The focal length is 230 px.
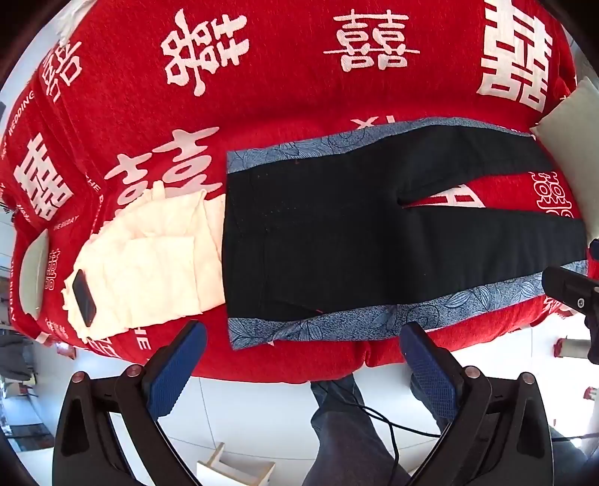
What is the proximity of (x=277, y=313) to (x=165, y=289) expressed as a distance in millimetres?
228

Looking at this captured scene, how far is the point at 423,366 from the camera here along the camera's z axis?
8.2 cm

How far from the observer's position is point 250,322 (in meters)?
0.334

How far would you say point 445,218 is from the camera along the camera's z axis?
30.6 centimetres

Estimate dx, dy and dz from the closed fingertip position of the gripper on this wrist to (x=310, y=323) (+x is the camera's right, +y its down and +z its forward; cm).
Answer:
(1.3, 6.4, 18.5)

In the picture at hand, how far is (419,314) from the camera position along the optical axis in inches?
11.01

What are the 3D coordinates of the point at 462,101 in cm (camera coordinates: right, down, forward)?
(39.5, -37.5, 36.6)

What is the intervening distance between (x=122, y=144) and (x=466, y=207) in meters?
0.804

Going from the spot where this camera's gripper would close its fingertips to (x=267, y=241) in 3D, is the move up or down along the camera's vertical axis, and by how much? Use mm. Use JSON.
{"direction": "up", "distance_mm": 55}

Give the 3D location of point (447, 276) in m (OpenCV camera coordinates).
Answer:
(0.206, 0.031, 0.278)

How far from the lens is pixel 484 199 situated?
312 mm

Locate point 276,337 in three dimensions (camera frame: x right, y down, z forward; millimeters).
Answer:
(-36, 121, 318)

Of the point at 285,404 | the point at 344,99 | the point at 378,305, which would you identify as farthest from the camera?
the point at 285,404

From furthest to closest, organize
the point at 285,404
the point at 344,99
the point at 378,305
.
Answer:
the point at 285,404, the point at 344,99, the point at 378,305

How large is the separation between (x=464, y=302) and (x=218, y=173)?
1.692 ft

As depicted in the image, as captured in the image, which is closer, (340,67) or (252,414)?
(340,67)

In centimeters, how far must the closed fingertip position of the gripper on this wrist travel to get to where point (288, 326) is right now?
20.5

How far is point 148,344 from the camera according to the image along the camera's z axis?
0.369 meters

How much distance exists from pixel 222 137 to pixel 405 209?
0.440m

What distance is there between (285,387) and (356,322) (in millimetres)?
709

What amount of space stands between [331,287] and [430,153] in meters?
0.307

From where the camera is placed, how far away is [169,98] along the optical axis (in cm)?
35.9

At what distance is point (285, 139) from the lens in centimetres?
45.9

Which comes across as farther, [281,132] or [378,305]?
[281,132]

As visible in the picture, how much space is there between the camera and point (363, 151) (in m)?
0.396

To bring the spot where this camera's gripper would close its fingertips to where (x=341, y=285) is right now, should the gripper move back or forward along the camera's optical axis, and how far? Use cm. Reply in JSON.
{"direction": "forward", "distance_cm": 19.6}
